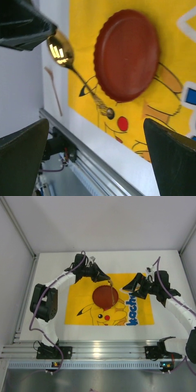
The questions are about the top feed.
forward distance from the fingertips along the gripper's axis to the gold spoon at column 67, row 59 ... 10.5 centimeters
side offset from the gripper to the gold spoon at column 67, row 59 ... 4.0 centimeters left
